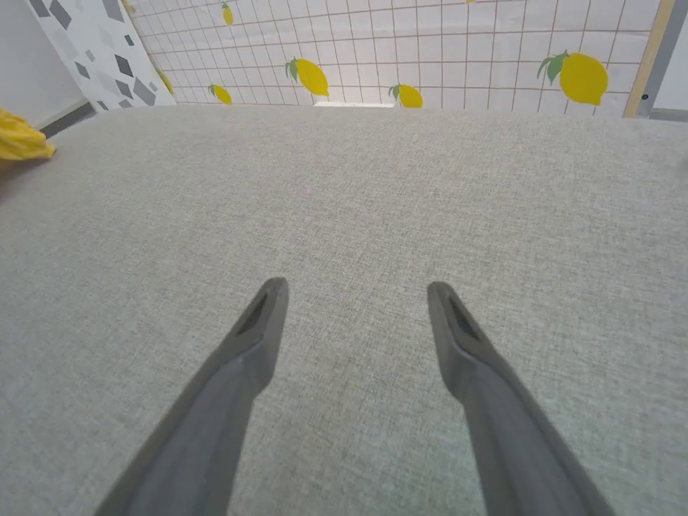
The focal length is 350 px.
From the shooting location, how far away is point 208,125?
13.79 inches

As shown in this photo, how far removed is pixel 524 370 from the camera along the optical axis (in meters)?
0.12

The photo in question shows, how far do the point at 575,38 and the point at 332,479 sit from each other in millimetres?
773

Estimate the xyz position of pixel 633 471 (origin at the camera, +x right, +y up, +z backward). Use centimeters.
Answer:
(8.3, -6.2, -9.8)

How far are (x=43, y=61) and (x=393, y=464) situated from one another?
2225mm

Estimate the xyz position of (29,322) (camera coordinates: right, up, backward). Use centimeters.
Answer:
(-17.3, -3.6, -19.0)

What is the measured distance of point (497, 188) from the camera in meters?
0.20

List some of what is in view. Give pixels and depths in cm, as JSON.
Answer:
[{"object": "white grid-tiled wall", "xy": [459, 49], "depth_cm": 69.1}]

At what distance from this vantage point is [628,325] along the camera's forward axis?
12.8 centimetres

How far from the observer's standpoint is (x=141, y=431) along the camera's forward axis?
0.14m

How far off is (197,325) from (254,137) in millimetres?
197

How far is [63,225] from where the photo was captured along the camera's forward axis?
25.5cm

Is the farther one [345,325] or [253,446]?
[345,325]

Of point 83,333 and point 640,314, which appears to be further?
point 83,333

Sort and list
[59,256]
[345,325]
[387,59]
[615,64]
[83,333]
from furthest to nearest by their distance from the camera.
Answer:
[387,59], [615,64], [59,256], [83,333], [345,325]

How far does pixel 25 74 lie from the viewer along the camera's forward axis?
1517 mm

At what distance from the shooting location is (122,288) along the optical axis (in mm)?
192

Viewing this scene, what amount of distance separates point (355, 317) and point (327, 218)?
71 millimetres
